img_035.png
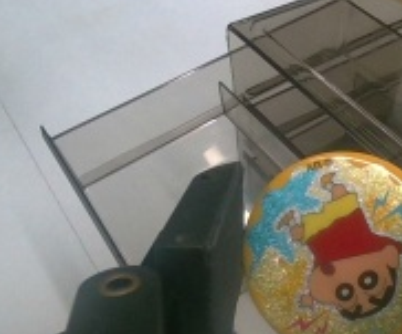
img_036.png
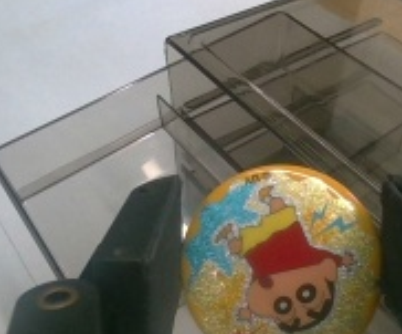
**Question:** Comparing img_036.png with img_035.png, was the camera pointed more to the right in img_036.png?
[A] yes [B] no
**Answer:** A

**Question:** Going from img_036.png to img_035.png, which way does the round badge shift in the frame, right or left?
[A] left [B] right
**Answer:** B

